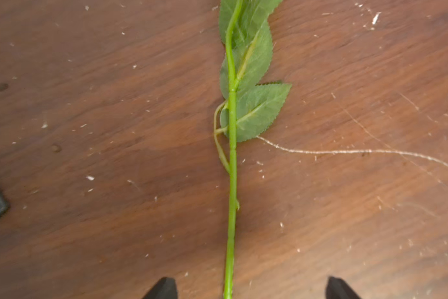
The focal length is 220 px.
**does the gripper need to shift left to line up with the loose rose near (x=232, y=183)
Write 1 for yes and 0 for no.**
1

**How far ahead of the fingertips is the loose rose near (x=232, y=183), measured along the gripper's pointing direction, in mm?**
approximately 64 millimeters

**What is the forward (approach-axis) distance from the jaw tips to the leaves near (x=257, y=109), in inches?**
approximately 3.5 inches

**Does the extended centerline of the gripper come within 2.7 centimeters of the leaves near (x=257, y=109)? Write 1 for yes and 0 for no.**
0

